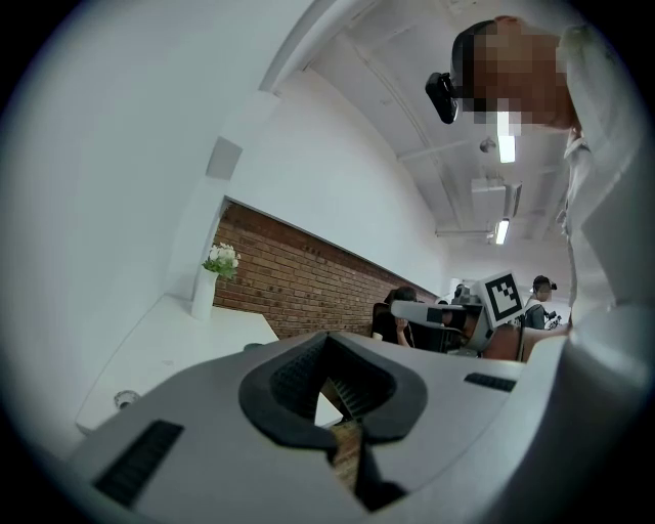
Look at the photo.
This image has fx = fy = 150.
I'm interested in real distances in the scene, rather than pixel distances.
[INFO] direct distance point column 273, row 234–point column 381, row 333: 3.9 feet
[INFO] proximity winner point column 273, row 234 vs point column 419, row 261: point column 273, row 234
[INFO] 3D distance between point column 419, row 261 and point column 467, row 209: 5.7 feet
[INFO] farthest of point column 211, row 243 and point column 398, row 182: point column 398, row 182
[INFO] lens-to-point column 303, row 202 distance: 3.5 feet
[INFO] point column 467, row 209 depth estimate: 8.2 feet
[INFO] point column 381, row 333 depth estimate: 3.9 feet
